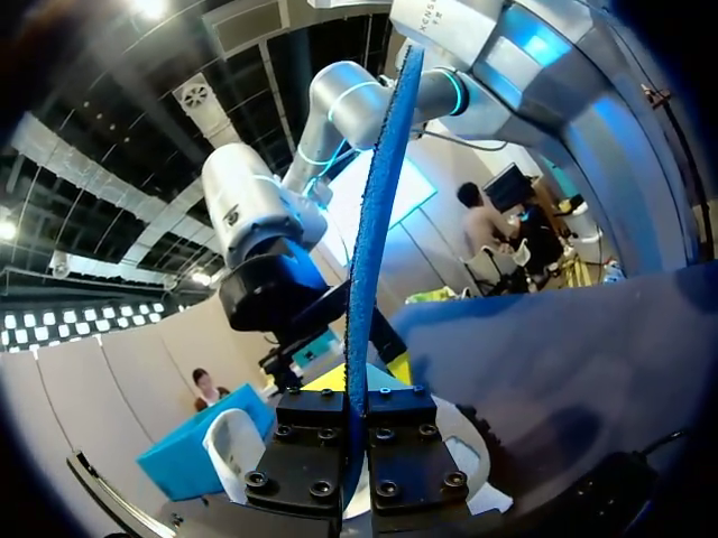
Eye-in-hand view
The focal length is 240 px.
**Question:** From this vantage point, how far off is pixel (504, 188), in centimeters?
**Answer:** approx. 193.6 centimeters

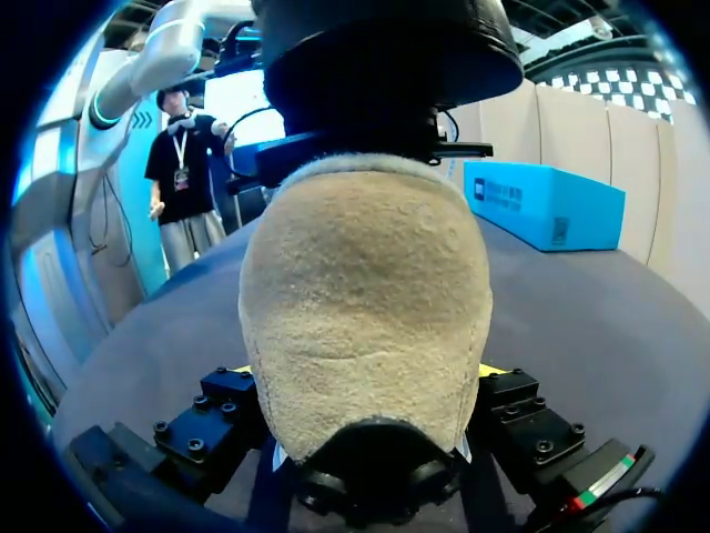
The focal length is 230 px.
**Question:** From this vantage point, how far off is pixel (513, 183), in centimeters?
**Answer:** approx. 36.8 centimeters

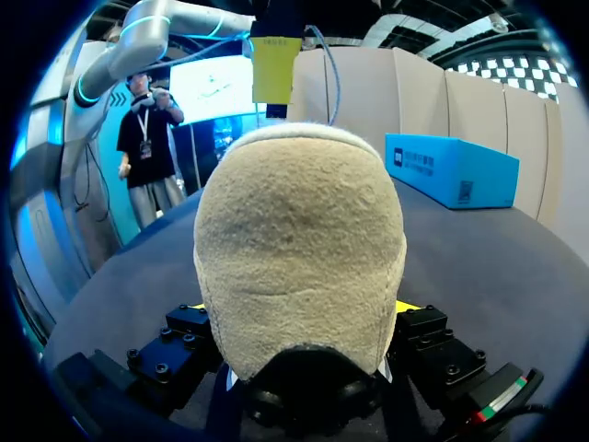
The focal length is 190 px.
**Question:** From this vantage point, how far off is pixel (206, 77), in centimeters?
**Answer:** approx. 116.7 centimeters

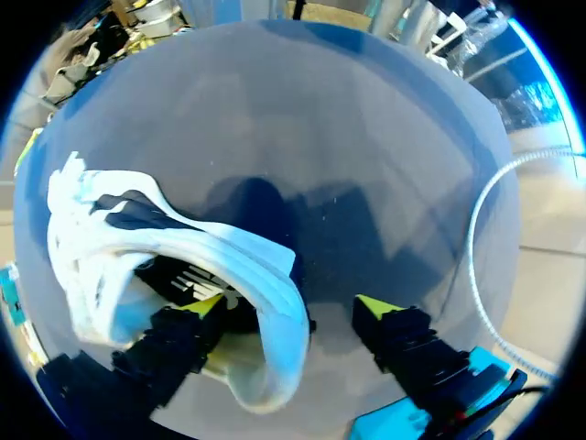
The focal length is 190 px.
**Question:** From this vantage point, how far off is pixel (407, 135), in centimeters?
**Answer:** approx. 18.5 centimeters

